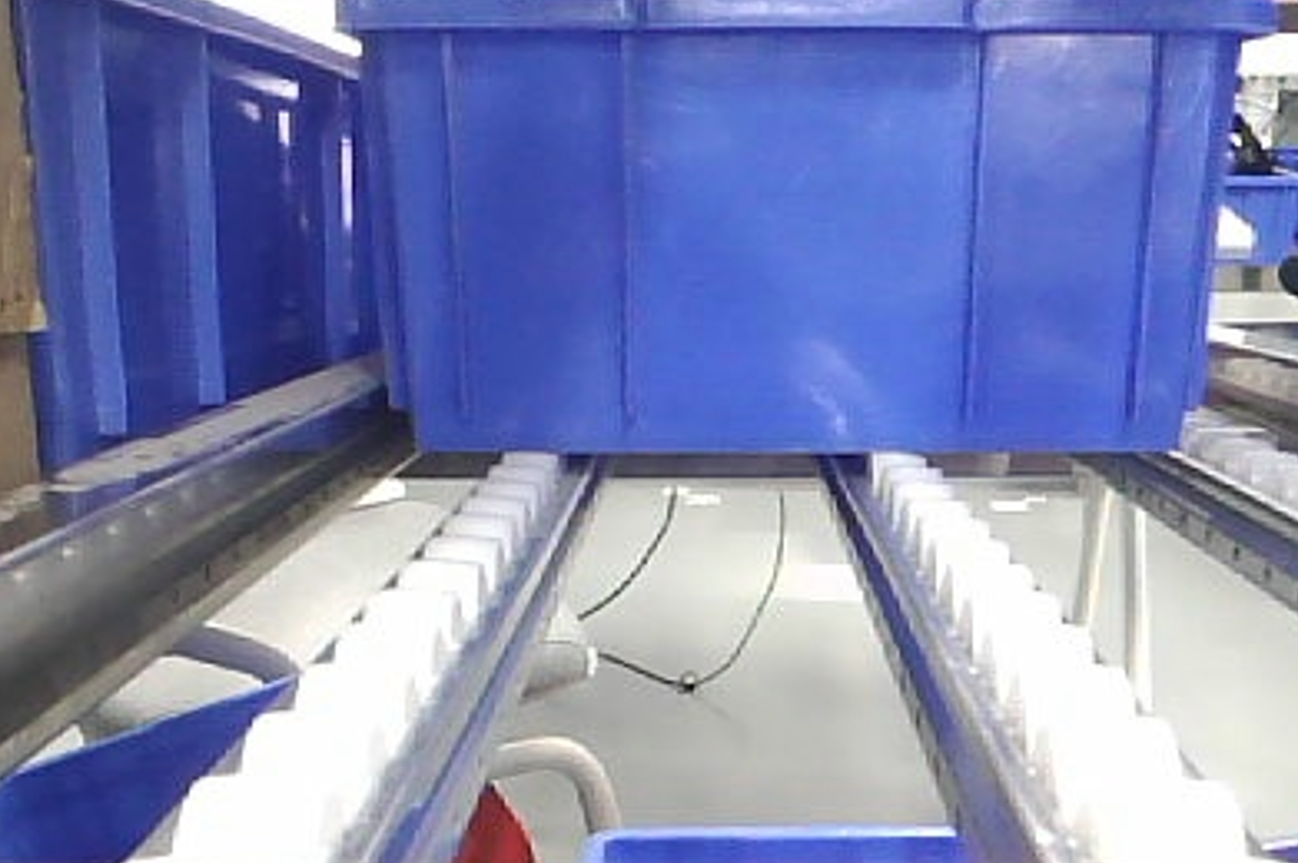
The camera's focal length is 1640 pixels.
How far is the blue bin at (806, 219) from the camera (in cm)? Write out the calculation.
Physical span ≈ 33.3 cm
Opposite edges: (378, 223), (1208, 216)
Span in the image = sqrt((1208 - 378)^2 + (223 - 216)^2) = 830 px
Depth = focal length * physical span / span in the image = 1640 * 33.3 / 830 = 65.8 cm
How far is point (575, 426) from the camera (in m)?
0.688
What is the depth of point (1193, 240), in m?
0.658
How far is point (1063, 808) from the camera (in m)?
0.315
